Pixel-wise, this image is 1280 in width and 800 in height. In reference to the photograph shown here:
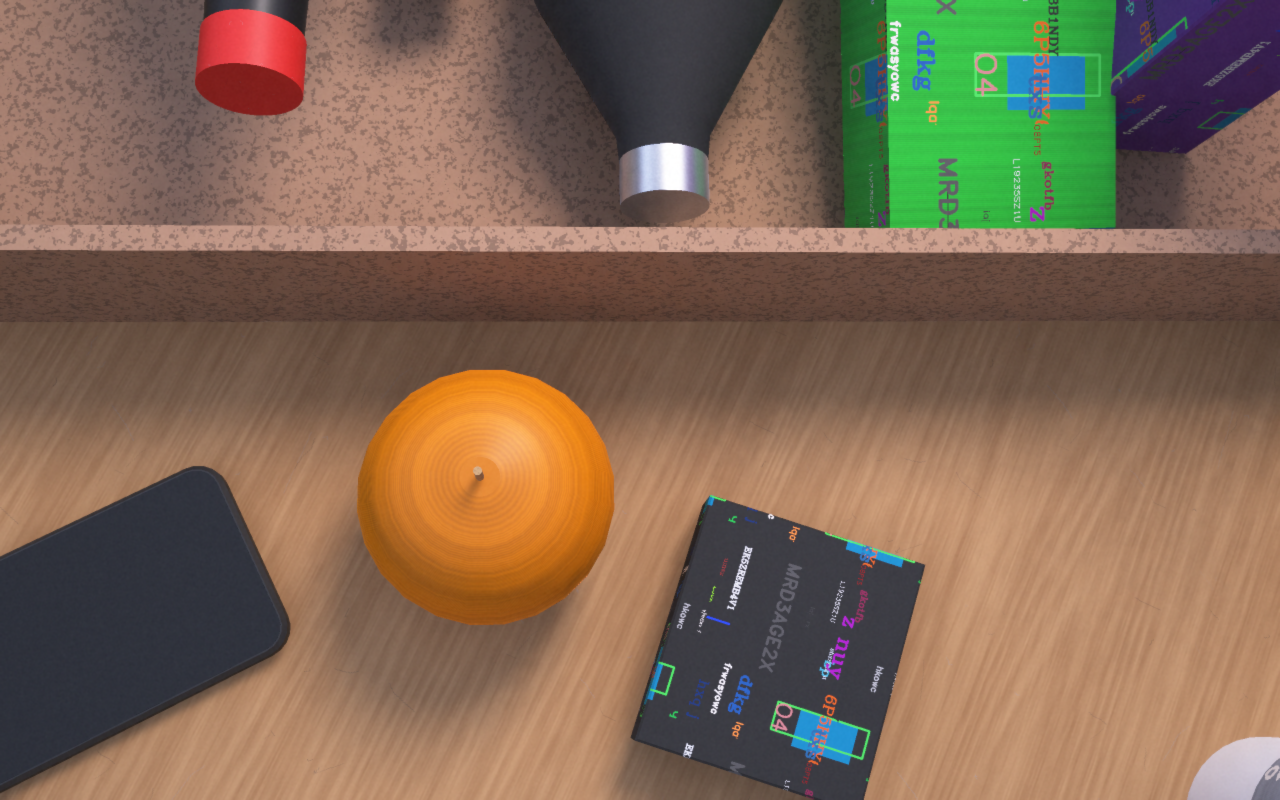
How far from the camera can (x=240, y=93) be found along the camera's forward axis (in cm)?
36.4

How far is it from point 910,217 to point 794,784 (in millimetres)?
188

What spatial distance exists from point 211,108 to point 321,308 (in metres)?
0.094

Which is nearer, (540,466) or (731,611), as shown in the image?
(540,466)

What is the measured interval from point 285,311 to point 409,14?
0.127 meters

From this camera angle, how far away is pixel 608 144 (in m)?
0.470

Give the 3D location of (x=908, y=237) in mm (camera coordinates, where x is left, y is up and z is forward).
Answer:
(-84, 51, 392)

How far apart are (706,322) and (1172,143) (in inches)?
7.46

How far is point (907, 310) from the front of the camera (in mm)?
451

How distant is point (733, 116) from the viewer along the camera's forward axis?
47.6 centimetres

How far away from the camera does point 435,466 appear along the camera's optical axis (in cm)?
36.8

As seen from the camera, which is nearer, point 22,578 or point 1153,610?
point 22,578

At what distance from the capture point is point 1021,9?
0.422 m

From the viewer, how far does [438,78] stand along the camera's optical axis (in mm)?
472

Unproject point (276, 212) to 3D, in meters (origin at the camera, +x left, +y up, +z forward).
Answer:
(0.132, 0.068, 0.457)

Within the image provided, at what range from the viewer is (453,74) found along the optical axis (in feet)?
1.552

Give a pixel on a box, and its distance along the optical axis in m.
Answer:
(779, 653), 0.408 m

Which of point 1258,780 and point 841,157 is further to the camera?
point 841,157
